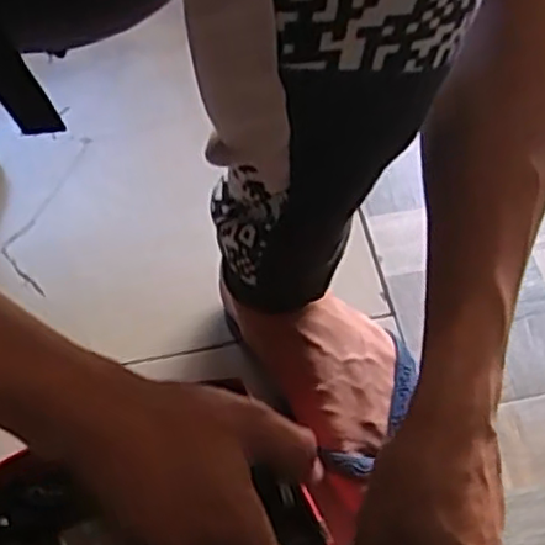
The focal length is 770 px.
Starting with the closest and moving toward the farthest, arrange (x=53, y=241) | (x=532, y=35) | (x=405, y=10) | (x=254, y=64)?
(x=405, y=10), (x=254, y=64), (x=532, y=35), (x=53, y=241)

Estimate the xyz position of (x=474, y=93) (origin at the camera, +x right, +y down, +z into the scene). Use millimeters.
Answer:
(97, -85, 381)

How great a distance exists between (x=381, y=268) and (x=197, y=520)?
0.346m

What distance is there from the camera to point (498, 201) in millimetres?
382

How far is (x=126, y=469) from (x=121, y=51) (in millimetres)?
551

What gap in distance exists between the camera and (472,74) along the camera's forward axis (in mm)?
380

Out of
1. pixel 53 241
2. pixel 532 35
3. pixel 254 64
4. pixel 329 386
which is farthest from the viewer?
pixel 53 241

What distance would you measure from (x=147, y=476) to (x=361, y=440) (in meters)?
0.204

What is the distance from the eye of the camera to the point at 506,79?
379 millimetres

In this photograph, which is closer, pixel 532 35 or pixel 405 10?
pixel 405 10

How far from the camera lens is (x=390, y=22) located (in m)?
0.286

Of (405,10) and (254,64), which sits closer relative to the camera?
(405,10)

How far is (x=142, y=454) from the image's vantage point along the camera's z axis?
0.356 metres

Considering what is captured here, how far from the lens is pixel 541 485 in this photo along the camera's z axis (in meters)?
0.543

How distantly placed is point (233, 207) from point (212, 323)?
0.158 meters

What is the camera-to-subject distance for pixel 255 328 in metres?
0.556

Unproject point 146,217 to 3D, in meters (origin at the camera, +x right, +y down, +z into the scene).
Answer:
(-0.111, -0.047, 0.711)

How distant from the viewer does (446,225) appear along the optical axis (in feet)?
1.293

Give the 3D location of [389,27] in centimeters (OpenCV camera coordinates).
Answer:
(4.2, -8.6, 28.9)

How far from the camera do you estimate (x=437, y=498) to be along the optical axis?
374 mm

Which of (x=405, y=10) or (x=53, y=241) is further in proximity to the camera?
(x=53, y=241)

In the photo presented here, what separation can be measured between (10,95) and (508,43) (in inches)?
9.53

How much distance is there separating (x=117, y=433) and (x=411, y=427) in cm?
14.5
